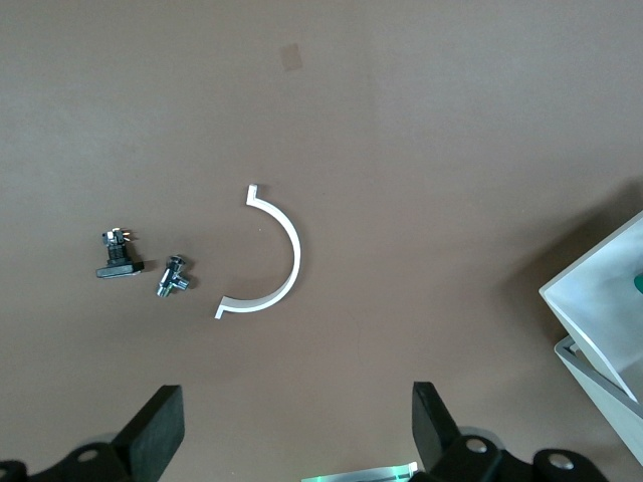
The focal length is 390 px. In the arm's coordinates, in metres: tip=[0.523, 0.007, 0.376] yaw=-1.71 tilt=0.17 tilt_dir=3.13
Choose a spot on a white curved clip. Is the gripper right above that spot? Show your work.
White curved clip: at (235, 305)
Where the gripper would land: (310, 220)
Error right in the picture: about -0.108 m
Error up in the picture: about -0.116 m
Picture right, in the arm's axes = (cos(yaw), sin(yaw)) = (cos(-1.71), sin(-1.71)) = (-0.139, -0.990)
Picture up, in the arm's axes = (-sin(yaw), cos(yaw)) = (0.990, -0.139)
Move = error right * picture right + error up * picture up = -0.108 * (-0.139, -0.990) + (-0.116) * (0.990, -0.139) = (-0.100, 0.123) m
Target = tip + move = (0.523, 0.007) + (-0.100, 0.123) = (0.423, 0.130) m
Distance to move = sqrt((-0.100)^2 + 0.123^2) = 0.159 m
Lined up (within 0.02 m)? 0.159 >= 0.02, so no
